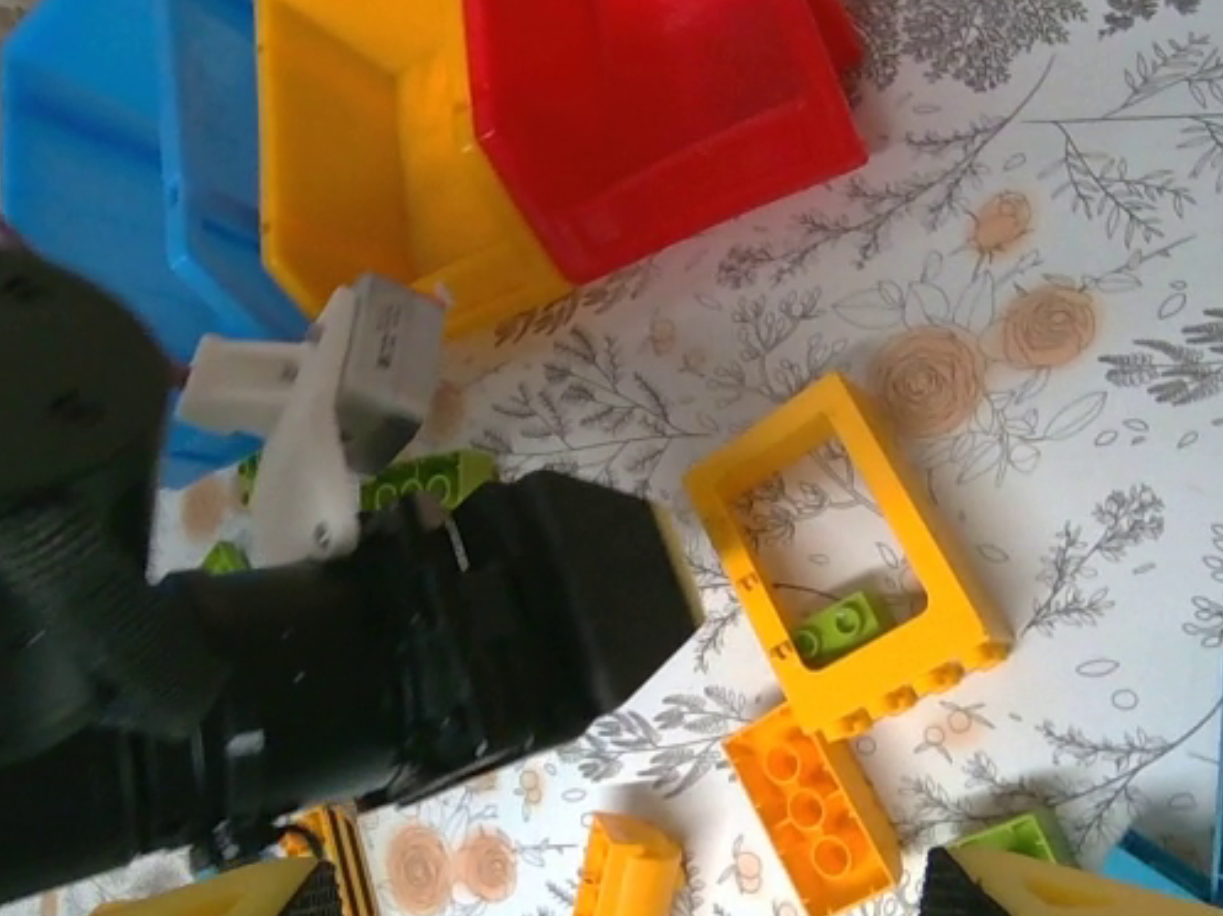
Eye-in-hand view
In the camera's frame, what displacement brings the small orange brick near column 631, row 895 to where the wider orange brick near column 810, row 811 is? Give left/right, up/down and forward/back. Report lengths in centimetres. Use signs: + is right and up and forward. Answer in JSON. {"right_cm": 5.8, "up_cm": 3.3, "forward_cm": -1.5}
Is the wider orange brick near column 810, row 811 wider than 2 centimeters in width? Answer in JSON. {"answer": true}
